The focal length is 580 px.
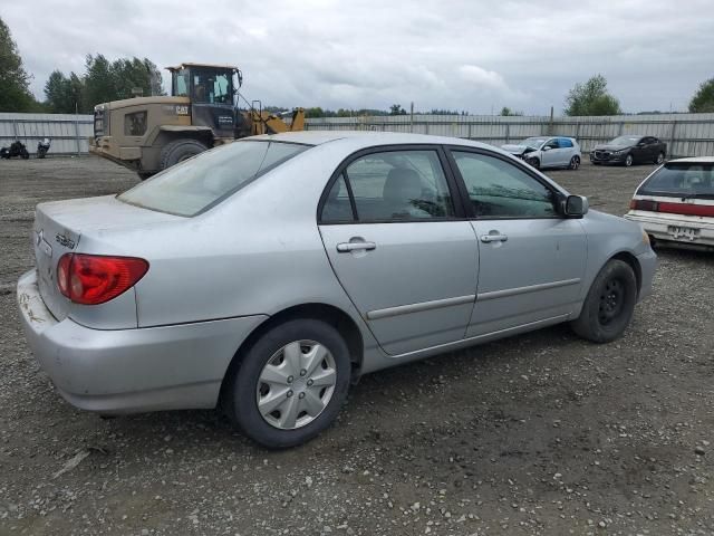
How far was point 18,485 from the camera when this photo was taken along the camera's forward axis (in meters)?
2.67

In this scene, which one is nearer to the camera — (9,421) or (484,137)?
(9,421)

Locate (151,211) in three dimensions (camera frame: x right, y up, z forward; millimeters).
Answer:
(-1055, 289, 2988)

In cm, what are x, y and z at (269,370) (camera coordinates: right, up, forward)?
(-42, -49, 281)

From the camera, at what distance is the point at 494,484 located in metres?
2.76

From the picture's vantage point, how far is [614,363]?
421 cm

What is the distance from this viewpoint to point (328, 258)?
2.91m

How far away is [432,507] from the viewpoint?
258cm

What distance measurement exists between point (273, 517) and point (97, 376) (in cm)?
95

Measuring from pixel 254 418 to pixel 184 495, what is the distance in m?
0.45

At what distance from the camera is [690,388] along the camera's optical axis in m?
3.82

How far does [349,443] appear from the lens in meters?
3.08

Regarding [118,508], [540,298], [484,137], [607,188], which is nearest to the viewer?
[118,508]

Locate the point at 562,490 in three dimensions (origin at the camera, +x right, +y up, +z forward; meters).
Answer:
(0.96, -1.04, 2.72)

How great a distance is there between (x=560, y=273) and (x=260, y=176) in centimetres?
224

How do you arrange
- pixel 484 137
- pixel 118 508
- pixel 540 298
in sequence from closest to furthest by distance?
pixel 118 508
pixel 540 298
pixel 484 137

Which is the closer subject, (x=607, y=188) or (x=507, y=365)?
(x=507, y=365)

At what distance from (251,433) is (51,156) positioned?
107 ft

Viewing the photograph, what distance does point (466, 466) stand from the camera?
289 cm

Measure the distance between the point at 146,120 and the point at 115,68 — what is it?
248ft

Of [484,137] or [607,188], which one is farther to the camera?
[484,137]

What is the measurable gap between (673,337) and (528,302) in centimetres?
170

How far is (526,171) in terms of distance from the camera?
13.2ft
